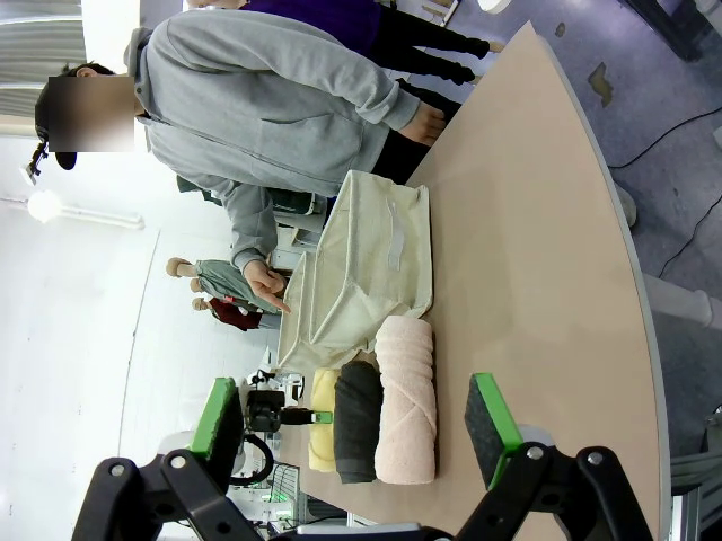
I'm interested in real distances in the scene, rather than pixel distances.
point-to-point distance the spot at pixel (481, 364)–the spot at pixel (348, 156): 53.2 cm
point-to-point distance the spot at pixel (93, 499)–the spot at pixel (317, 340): 66.2 cm
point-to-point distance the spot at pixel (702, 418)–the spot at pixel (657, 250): 50.4 cm
